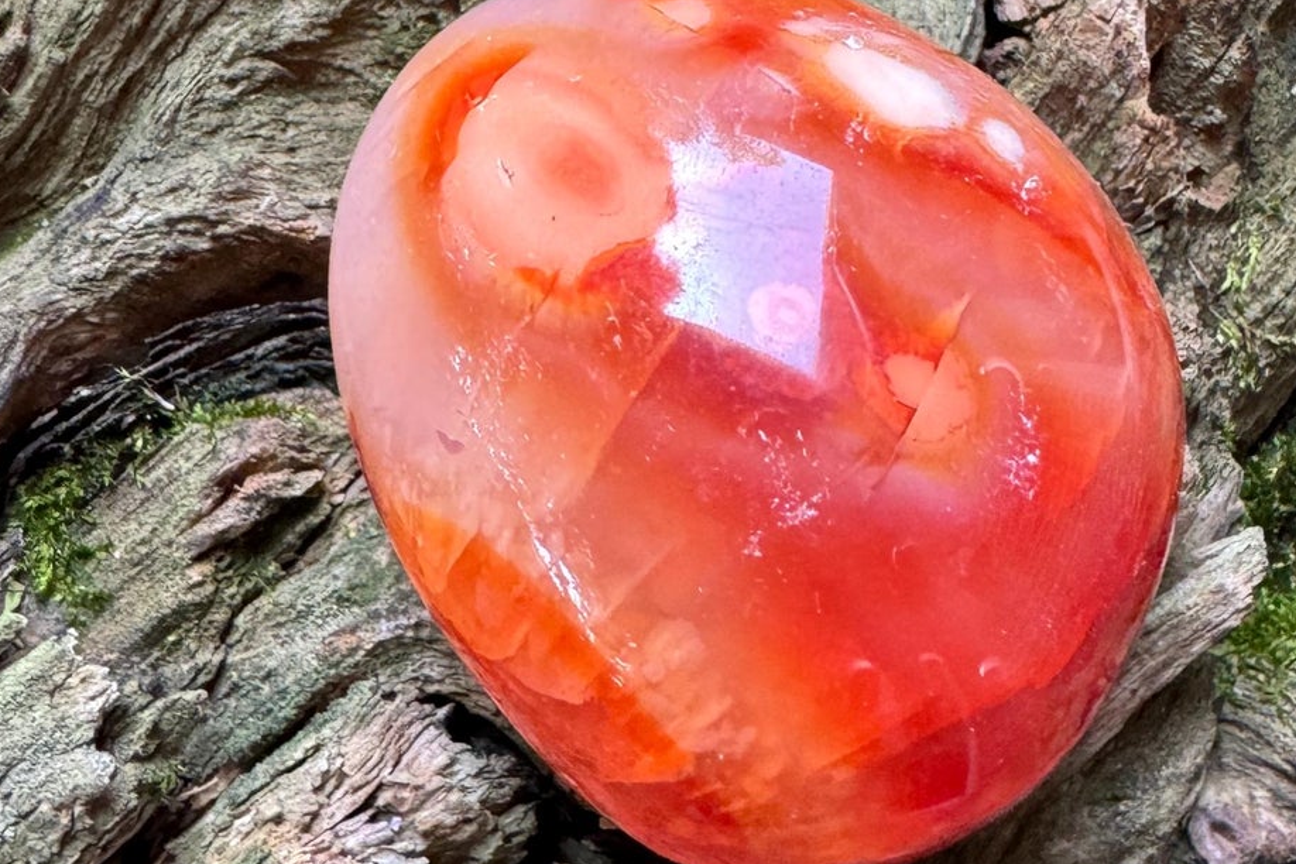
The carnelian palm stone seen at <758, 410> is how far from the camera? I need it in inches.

5.5

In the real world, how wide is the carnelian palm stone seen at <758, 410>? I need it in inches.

1.9

